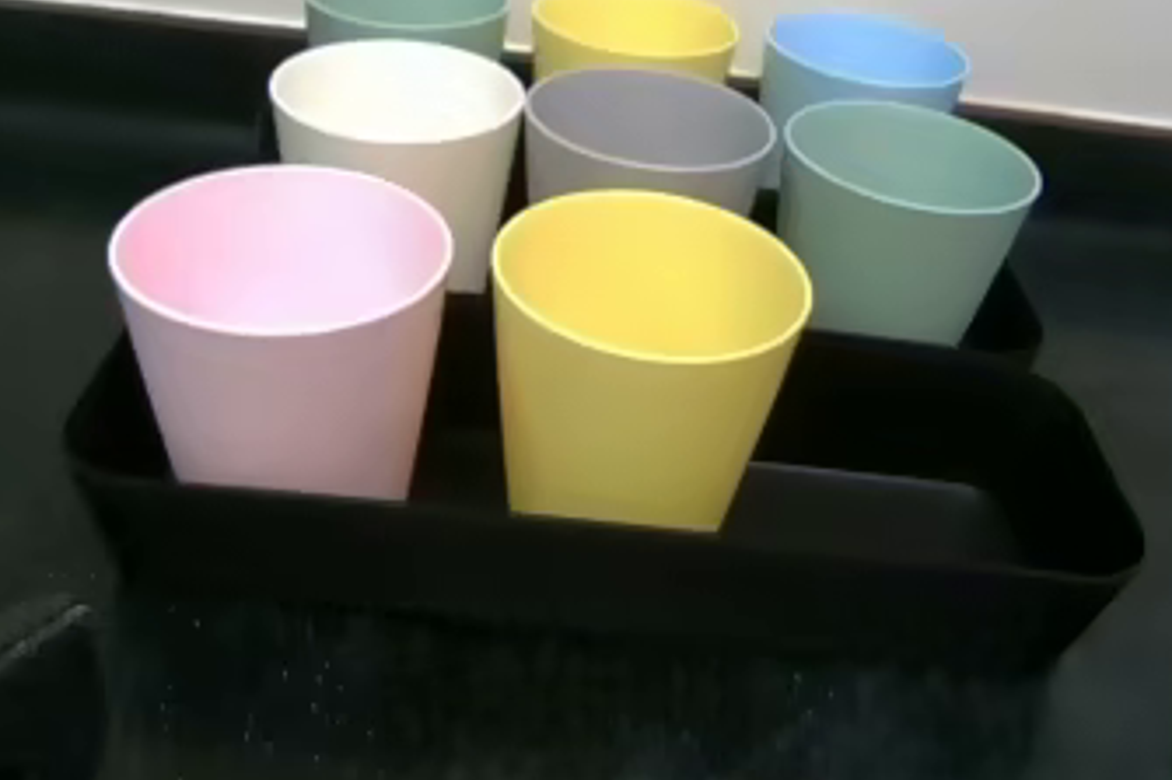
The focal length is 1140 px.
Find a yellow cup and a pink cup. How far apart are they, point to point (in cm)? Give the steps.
Yellow cup: pixel (652, 288), depth ≈ 29.4 cm
Pink cup: pixel (278, 260), depth ≈ 29.3 cm
Gap across the image ≈ 9.7 cm
Depth gap = 29.4 - 29.3 = 0.1 cm
Straight-line distance = √(gap across the image² + depth gap²) = √(9.7² + 0.1²) = 9.7 cm
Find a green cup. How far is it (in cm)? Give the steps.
Position in the image: (900, 236)
Edges: (781, 205), (1013, 236)
Size in pixels = √((1013 - 781)² + (236 - 205)²) = 234 px
Physical size ≈ 6.9 cm
Distance = focal length × physical size / size in pixels = 1140 × 6.9 / 234 = 33.6 cm
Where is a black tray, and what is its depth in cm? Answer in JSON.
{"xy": [893, 435], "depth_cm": 34.4}
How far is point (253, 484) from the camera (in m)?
0.27
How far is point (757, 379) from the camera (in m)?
0.25
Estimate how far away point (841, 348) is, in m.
0.33
